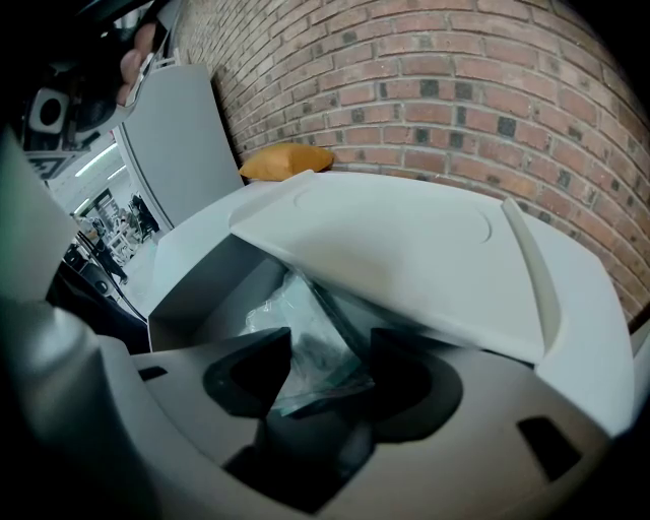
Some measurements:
the small package at [305, 335] or the lid at [406, 253] farther away = small package
farther one between the spot at [241, 267] and the white container at [192, 295] = spot at [241, 267]
the spot at [286, 289] or the spot at [462, 250] farther away = spot at [286, 289]
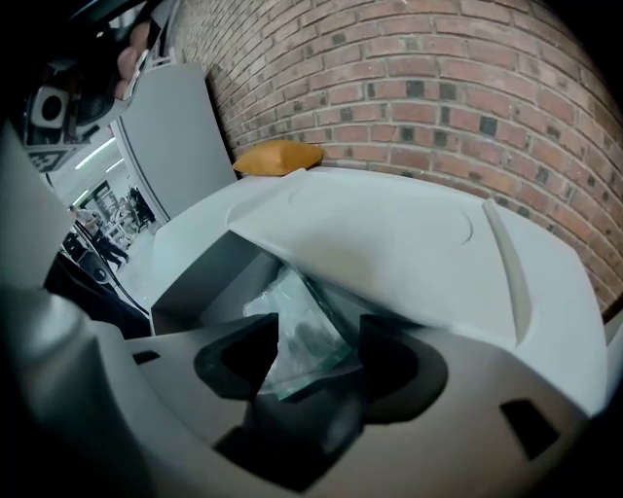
the spot at [219, 250] or the spot at [182, 199] farther away = spot at [182, 199]
farther one between the spot at [311, 136] and the small package at [301, 327] = spot at [311, 136]
the spot at [370, 134] or the spot at [270, 307] farther away = spot at [370, 134]
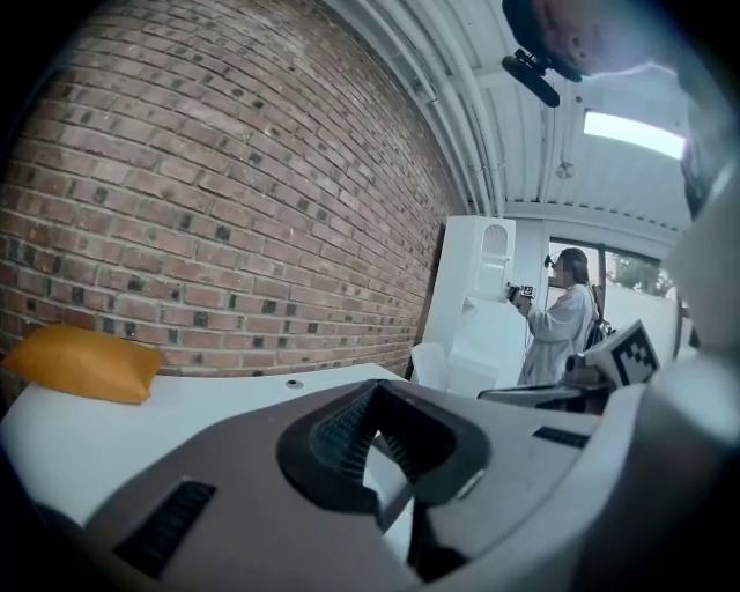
the spot at [409, 361] or the red brick wall at [231, 174] farther away = spot at [409, 361]
farther one between the spot at [271, 250] and the spot at [346, 200] = spot at [346, 200]
the spot at [349, 177] or the spot at [269, 304] farther away = spot at [349, 177]
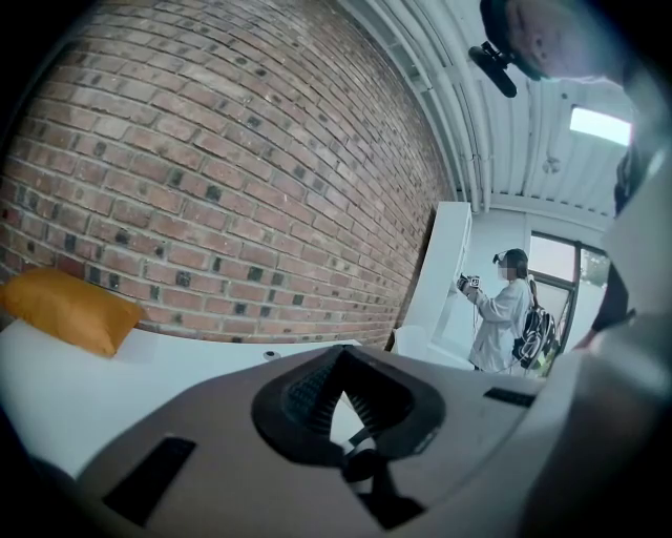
the spot at [269, 262] or the spot at [347, 274] farther away = spot at [347, 274]
farther one between the brick wall at [210, 168] and the spot at [287, 317] = spot at [287, 317]
the spot at [198, 334] or the spot at [386, 127] farther away = spot at [386, 127]
